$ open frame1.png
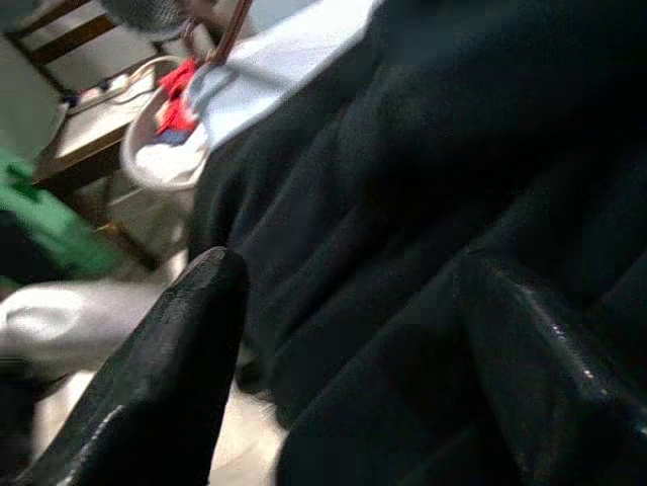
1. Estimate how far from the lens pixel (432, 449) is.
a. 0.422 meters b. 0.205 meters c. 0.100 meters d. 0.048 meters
c
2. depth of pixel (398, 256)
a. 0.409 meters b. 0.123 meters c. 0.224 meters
b
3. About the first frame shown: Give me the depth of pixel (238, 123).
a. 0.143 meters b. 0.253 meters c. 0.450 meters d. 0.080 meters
b
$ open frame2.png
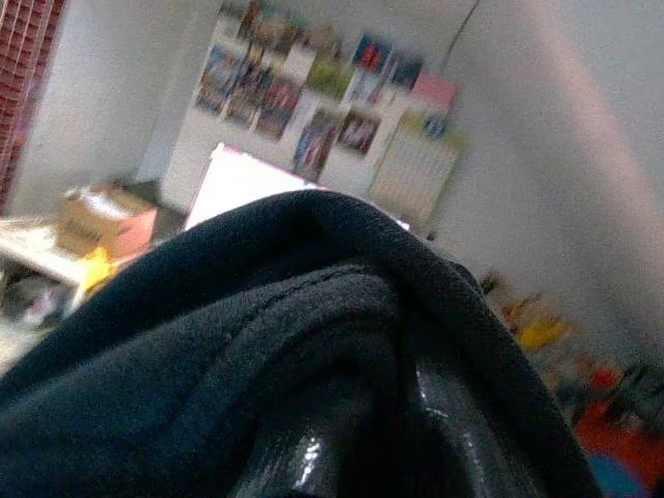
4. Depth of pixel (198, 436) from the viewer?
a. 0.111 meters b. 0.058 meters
b
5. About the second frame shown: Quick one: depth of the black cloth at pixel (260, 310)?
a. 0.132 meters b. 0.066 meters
b
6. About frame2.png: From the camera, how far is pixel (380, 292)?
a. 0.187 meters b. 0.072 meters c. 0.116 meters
b
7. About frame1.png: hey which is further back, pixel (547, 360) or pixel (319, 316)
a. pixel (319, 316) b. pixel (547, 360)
a
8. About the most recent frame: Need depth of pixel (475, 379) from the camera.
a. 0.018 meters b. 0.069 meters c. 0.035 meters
b
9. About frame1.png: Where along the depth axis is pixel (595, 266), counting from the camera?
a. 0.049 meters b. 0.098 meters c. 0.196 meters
b
